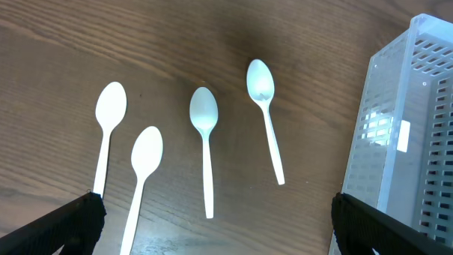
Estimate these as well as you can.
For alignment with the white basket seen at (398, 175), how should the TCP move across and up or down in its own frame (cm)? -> right by 25.2 cm; down by 14.0 cm
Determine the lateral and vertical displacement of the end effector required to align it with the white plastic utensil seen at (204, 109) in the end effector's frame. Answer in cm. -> left by 1.4 cm; down by 5.7 cm
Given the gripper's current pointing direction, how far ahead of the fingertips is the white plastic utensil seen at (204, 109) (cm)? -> 22.4 cm
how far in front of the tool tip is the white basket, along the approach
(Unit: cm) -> 19.3 cm
